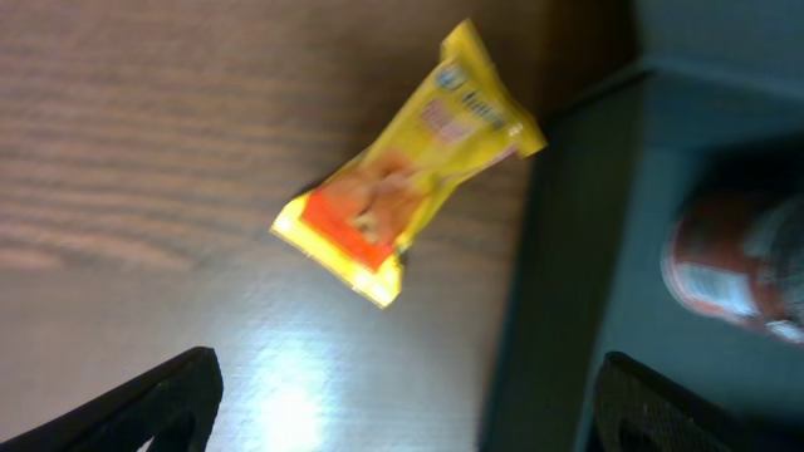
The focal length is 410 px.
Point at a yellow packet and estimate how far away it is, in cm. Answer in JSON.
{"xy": [459, 127], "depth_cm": 17.3}
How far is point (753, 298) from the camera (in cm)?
16.7
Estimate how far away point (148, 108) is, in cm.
19.2
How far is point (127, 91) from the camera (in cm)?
19.1
